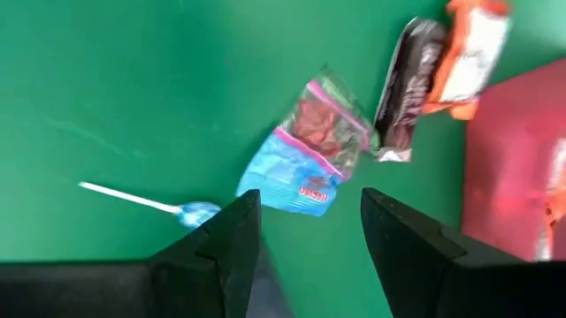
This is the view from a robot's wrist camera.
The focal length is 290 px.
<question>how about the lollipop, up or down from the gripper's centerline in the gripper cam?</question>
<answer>down</answer>
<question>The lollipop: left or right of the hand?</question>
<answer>left</answer>
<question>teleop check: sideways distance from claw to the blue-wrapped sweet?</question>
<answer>2 mm left</answer>
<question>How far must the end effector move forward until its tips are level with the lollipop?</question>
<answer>around 59 mm</answer>
